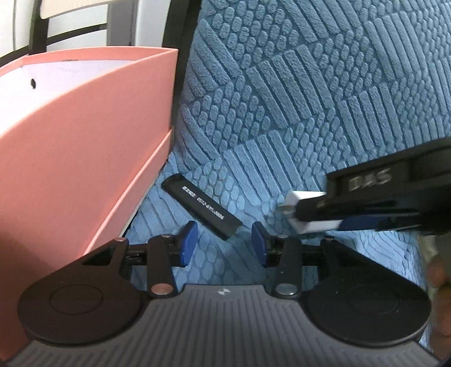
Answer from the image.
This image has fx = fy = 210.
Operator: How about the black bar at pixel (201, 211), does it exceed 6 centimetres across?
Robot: no
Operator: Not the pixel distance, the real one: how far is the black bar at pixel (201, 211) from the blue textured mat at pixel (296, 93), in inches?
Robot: around 5.3 inches
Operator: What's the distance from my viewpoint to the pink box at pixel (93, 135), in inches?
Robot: around 3.8 inches
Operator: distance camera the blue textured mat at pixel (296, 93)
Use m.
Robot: around 0.170 metres
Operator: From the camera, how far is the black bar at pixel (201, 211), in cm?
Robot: around 18.2 centimetres
